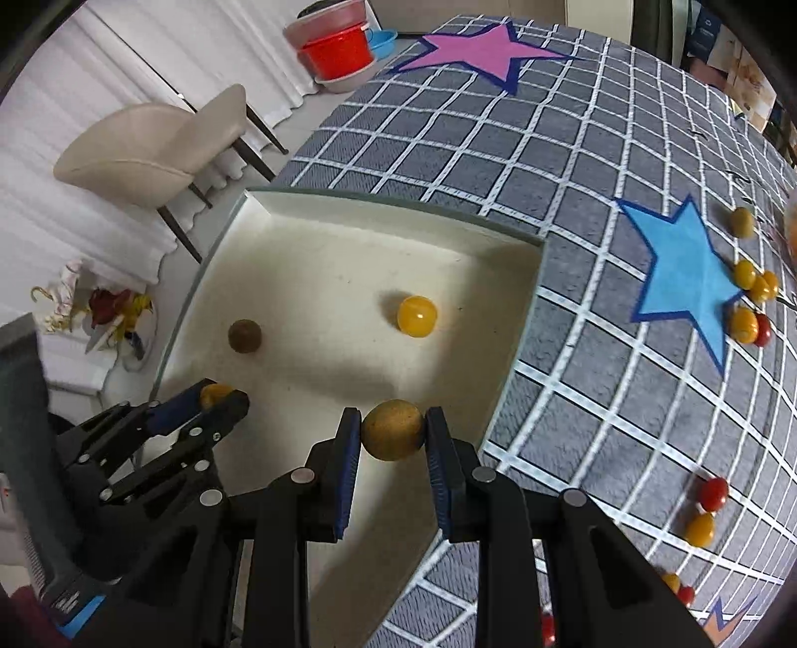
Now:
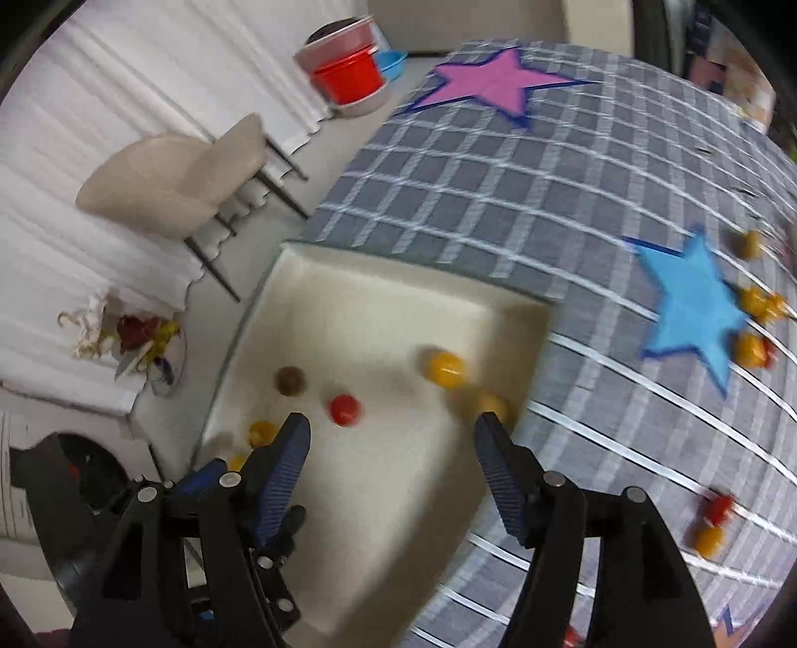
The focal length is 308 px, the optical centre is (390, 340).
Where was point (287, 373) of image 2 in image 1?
[241, 327]
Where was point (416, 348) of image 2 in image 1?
[384, 296]
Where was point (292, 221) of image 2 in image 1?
hidden
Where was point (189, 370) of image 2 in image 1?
[158, 343]
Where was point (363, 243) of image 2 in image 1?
[330, 189]
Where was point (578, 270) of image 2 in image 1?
[564, 224]
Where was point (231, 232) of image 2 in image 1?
[207, 204]
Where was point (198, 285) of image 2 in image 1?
[171, 258]
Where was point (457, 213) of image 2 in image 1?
[433, 164]
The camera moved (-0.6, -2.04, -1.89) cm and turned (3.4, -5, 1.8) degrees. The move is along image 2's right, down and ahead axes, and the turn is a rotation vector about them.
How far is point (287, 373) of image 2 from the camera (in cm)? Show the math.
Same point in image 1: (241, 327)
Lens distortion: too large to triangulate
Estimated depth ~ 20.7 cm
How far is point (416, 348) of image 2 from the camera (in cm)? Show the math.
Same point in image 1: (384, 296)
Lens distortion: small
With the camera's turn undone = (384, 296) rotated by (-3.4, 5, -1.8) degrees = (410, 314)
Parallax in y = 314 - 348 = -34 px
Pixels from centre = 314 - 340 = -26 px
Depth = (focal length * move down - pixels from centre * move ahead) / parallax = (308 * (-2.04) - (-26) * (-1.89)) / (-34) = (-628.32 - 49.14) / (-34) = -677.46 / (-34) = 19.9 cm
